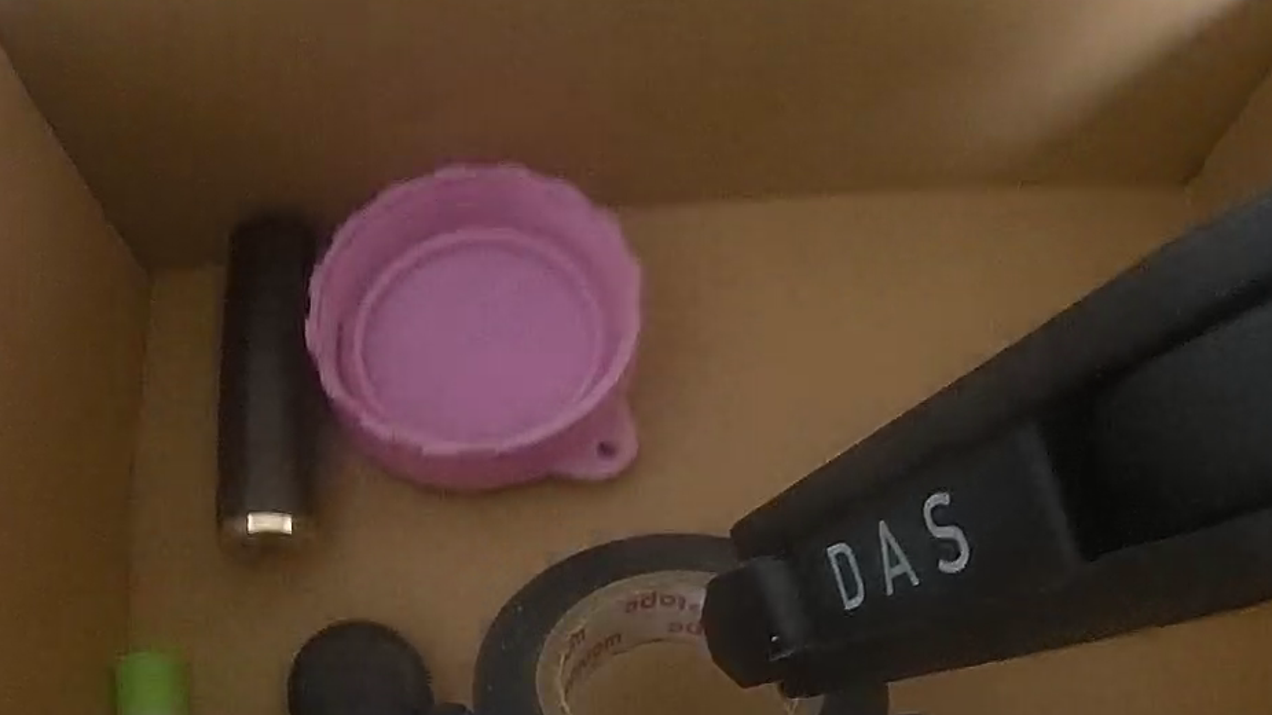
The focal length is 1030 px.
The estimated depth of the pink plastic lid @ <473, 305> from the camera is 22.7 centimeters.
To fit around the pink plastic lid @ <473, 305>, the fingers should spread 7.2 centimeters.
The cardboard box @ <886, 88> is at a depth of 23.2 centimeters.
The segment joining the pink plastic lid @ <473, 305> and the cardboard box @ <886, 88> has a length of 11.1 centimeters.
